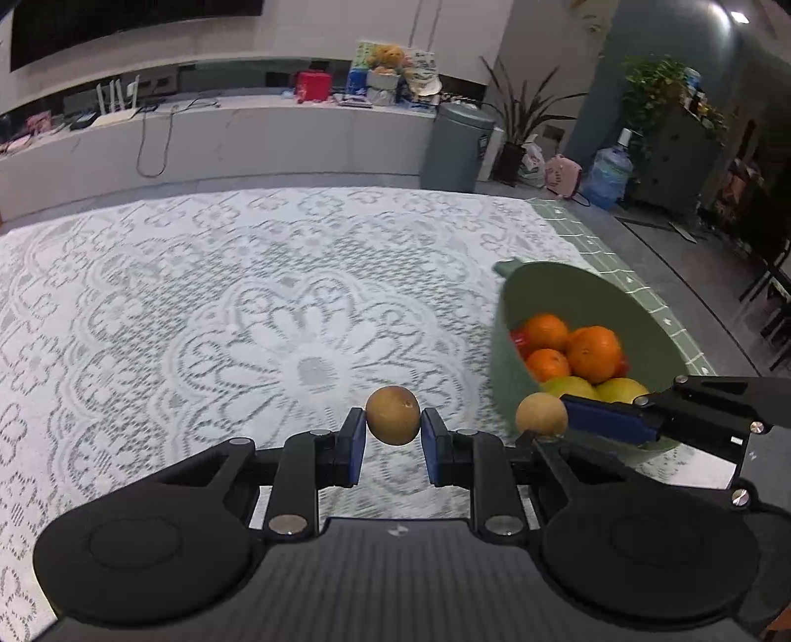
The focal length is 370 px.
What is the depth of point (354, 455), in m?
0.110
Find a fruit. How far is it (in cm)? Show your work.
Location: (393, 415)
Edge pixels: (386, 386), (400, 445)
Apparent size = sqrt((400 - 386)^2 + (445 - 386)^2) = 61 px
Real size ≈ 2.6 cm
Distance = focal length * real size / apparent size = 370 * 2.6 / 61 = 15.8 cm
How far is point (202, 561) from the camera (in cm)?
4.5
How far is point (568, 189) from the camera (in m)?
1.916
